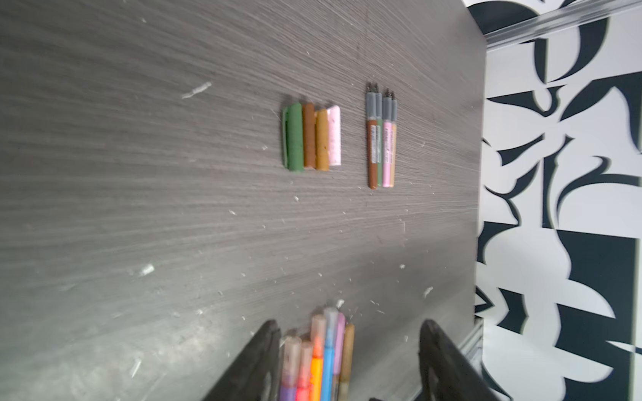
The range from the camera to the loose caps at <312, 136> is 0.25 m.
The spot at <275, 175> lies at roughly 0.24 m from the camera.
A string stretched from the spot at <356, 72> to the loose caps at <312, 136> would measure 0.11 m.
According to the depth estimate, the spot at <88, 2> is 0.15 m from the camera.
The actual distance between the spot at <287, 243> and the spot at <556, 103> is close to 0.73 m.
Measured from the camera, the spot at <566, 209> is 0.55 m away.
